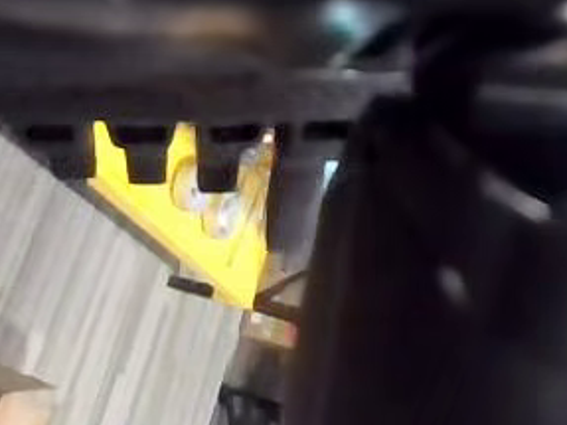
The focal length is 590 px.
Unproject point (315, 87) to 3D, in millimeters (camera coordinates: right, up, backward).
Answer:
(3, 13, -64)

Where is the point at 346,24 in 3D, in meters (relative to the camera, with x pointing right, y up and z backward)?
(0.005, 0.016, -0.052)

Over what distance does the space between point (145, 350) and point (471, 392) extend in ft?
5.064

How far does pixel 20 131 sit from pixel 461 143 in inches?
2.44

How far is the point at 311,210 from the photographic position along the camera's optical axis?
11.9 cm

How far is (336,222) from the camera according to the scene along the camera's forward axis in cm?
6.4

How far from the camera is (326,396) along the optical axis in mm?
61

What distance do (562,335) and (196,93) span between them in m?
0.045

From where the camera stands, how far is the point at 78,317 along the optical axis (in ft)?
3.930

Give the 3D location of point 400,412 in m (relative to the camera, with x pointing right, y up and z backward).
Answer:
(0.010, -0.018, -0.055)

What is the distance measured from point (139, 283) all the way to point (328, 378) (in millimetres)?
1414

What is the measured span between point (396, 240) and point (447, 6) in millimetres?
20

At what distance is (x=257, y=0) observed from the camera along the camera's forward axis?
4.9cm

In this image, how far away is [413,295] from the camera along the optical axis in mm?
55

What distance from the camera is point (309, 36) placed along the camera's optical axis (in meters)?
0.052

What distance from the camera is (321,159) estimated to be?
10.3 centimetres

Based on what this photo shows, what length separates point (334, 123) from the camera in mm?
88

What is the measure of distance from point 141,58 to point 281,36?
0.013 metres
